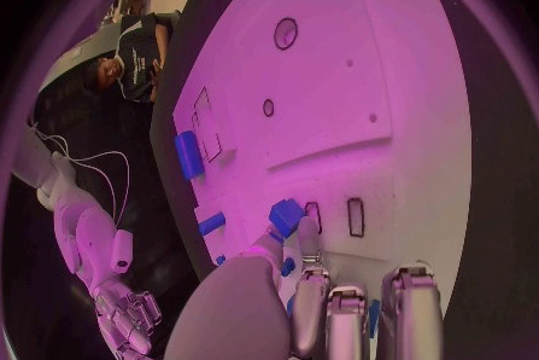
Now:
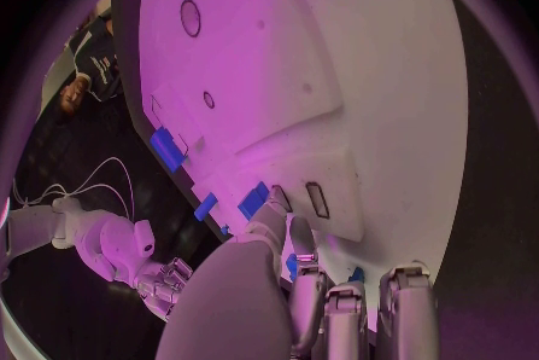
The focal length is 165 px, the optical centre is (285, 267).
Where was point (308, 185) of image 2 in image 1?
[350, 201]
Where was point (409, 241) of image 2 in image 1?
[430, 256]
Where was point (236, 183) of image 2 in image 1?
[256, 205]
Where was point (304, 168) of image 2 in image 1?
[350, 184]
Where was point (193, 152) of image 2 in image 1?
[214, 167]
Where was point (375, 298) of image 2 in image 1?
hidden
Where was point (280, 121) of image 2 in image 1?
[340, 138]
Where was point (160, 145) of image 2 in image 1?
[183, 147]
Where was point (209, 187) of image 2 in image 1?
[219, 207]
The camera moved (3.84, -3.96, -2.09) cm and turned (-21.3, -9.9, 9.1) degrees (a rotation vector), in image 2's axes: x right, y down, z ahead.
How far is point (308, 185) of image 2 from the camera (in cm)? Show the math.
Same point in image 1: (350, 201)
Lens distortion: too large to triangulate
Estimated depth ≈ 9.9 cm
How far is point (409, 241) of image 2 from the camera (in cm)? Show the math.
Same point in image 1: (430, 256)
Lens distortion: too large to triangulate
Estimated depth ≈ 8.1 cm
